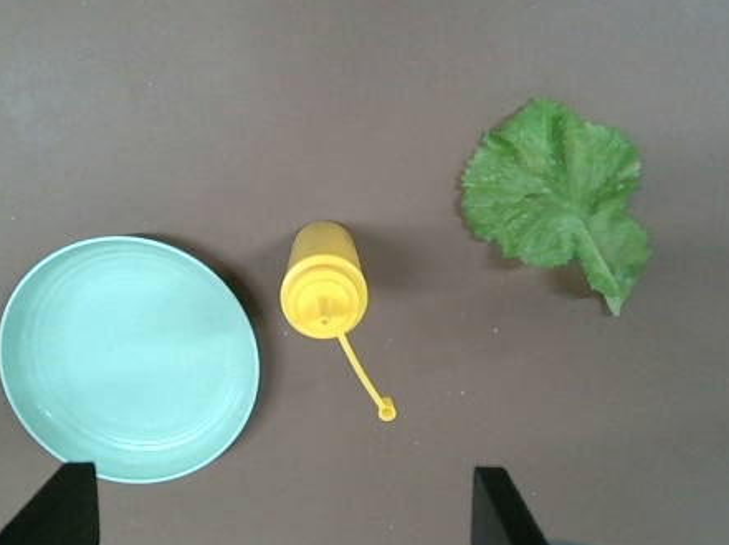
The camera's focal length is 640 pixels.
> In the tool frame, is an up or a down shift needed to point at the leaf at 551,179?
The gripper should go up.
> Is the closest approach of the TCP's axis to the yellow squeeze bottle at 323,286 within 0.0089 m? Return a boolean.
false
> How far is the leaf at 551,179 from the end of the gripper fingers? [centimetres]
Close to 35.8 cm.
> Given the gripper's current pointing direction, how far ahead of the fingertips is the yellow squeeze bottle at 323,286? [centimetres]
Around 17.5 cm forward.
